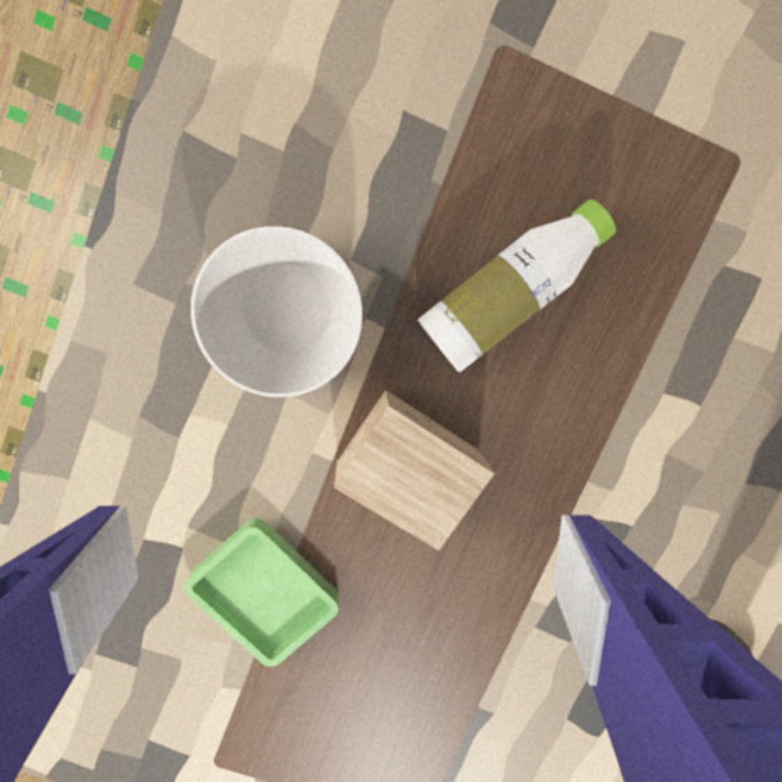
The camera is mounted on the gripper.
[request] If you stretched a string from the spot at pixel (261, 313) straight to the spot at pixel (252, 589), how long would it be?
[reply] 0.22 m
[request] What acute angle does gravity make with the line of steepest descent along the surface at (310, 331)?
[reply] 90 deg
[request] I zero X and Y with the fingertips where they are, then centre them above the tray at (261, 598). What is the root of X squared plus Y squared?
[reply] 0.22 m
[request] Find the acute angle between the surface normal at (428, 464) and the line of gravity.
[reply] 0 deg
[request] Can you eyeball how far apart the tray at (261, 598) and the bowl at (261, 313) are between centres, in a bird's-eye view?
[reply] 0.23 m
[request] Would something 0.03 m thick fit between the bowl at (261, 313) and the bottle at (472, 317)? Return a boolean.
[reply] True
